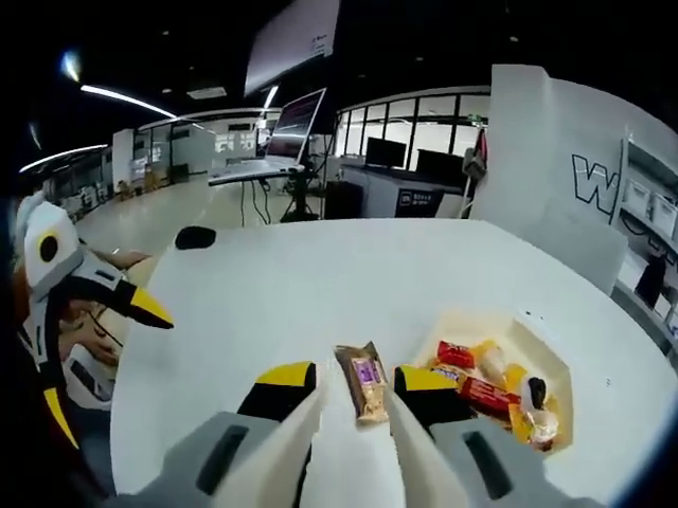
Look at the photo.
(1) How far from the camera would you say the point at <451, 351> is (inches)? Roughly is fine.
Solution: approx. 8 in
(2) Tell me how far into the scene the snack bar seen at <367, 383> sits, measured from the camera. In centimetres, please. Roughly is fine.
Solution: approx. 17 cm
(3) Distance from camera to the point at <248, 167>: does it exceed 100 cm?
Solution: no
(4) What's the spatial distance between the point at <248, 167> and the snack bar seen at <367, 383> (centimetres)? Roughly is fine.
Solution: approx. 65 cm
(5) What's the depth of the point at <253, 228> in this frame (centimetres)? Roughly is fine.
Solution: approx. 49 cm
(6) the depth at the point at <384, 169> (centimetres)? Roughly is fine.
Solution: approx. 243 cm
